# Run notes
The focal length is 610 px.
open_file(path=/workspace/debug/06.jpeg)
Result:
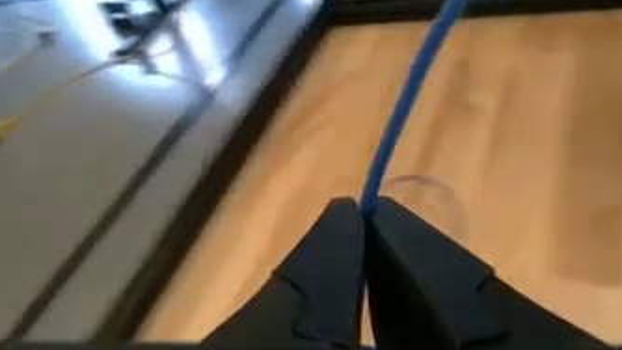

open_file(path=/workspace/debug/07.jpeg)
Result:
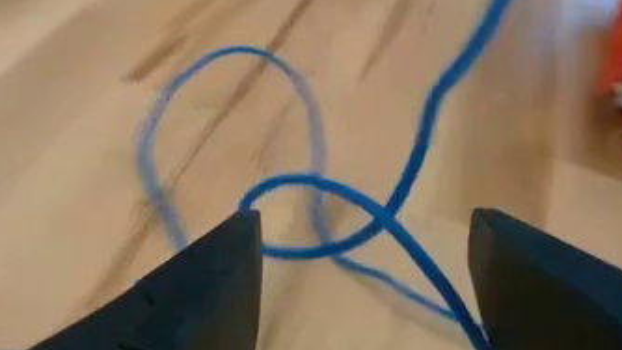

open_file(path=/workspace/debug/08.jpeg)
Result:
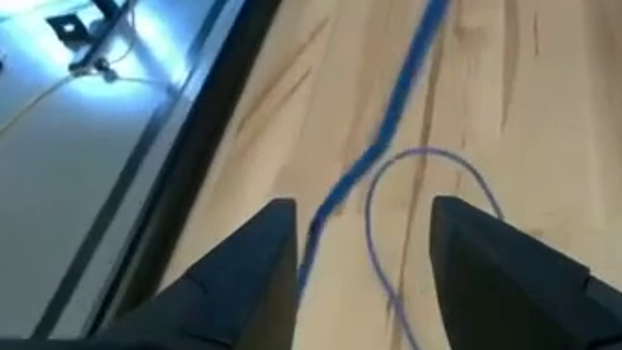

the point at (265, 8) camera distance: 50 cm
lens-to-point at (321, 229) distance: 32 cm
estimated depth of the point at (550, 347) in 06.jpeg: 6 cm
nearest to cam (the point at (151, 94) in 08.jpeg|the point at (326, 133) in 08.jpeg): The point at (326, 133) in 08.jpeg
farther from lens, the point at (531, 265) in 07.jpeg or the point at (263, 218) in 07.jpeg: The point at (263, 218) in 07.jpeg
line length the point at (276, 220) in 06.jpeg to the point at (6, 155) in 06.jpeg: 231 cm
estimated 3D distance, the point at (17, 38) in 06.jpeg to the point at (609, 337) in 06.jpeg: 370 cm
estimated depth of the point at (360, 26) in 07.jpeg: 30 cm
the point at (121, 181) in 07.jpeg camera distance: 21 cm
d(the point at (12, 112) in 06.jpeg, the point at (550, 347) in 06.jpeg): 298 cm
